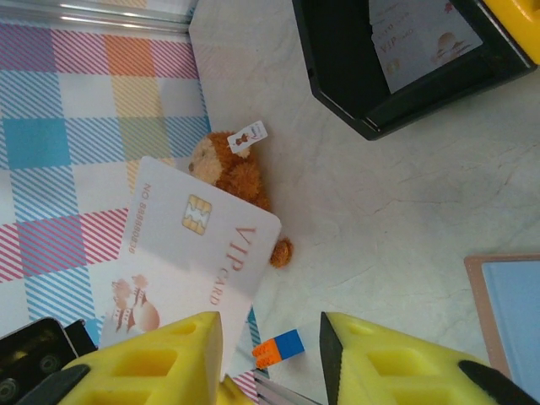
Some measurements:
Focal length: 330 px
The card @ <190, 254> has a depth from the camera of 10.7 centimeters.
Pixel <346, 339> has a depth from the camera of 7.2 centimeters.
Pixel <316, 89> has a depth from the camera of 25.2 centimeters.
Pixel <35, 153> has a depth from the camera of 54.6 centimeters.
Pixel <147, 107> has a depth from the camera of 65.4 centimeters.
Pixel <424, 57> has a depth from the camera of 24.9 centimeters.
